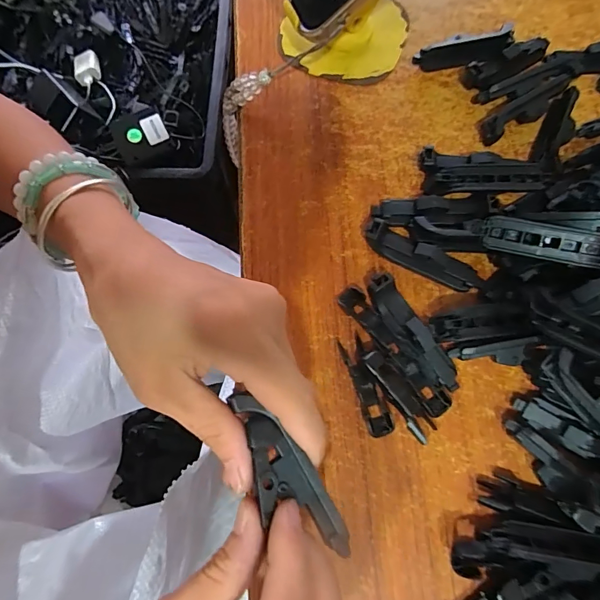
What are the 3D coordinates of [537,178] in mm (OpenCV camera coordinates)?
(150, -77, 256)

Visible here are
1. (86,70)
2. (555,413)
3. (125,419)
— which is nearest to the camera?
(555,413)

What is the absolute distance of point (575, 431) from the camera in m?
0.213

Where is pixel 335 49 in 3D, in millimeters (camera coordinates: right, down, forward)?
(26, -184, 297)

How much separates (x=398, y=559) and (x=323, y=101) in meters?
0.288

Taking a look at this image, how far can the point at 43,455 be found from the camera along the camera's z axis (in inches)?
10.81

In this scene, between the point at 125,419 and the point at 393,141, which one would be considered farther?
the point at 125,419

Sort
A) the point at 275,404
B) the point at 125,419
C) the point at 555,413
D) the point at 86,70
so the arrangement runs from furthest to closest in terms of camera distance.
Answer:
the point at 86,70 > the point at 125,419 > the point at 555,413 > the point at 275,404

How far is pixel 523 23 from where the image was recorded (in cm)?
31.6

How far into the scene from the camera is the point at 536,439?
0.693 ft

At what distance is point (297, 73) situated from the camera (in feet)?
0.970

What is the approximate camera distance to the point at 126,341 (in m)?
0.157

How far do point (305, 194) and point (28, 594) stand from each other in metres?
0.320

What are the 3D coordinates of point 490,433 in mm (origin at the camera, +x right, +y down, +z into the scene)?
(107, 75, 228)

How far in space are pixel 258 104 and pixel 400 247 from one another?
0.471ft

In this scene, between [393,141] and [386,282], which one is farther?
[393,141]

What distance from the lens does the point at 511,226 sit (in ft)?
0.744

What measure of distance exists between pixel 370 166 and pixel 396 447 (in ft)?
0.590

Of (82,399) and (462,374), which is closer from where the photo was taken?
(462,374)

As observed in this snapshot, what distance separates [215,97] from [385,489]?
0.618 meters

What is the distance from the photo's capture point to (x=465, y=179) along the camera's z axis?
258 mm

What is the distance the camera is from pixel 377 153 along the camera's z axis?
10.92 inches

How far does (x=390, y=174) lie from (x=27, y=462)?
305 millimetres
